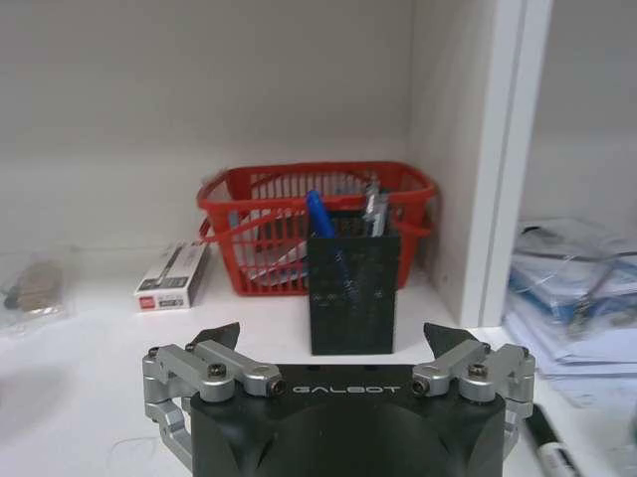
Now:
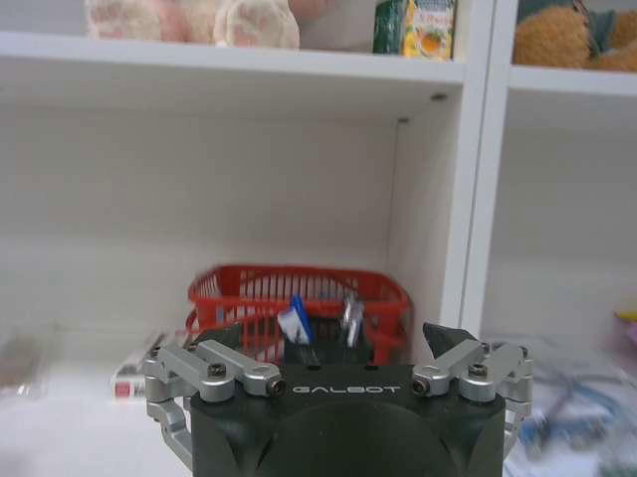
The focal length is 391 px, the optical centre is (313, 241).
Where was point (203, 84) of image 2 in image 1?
out of view
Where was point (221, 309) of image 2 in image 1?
[235, 214]
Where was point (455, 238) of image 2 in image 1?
[493, 106]
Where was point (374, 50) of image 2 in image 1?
out of view
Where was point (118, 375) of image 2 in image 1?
[141, 289]
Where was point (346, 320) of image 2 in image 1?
[369, 212]
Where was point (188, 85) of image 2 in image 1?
out of view
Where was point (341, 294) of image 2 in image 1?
[361, 187]
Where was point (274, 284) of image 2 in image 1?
[287, 184]
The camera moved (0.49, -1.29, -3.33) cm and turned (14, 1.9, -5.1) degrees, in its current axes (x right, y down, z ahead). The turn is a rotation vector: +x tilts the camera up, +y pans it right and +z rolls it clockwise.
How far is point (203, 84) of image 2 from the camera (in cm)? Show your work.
In image 1: out of view, so can't triangulate
Estimated depth ≈ 37.3 cm
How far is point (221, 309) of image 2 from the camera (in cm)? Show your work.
In image 1: (235, 214)
Lens distortion: small
Corrected for the turn = (235, 214) rotated by (-14, -1.9, 5.1) degrees = (219, 303)
Parallax in y = 303 - 309 = -6 px, too small to triangulate
Estimated depth ≈ 40.6 cm
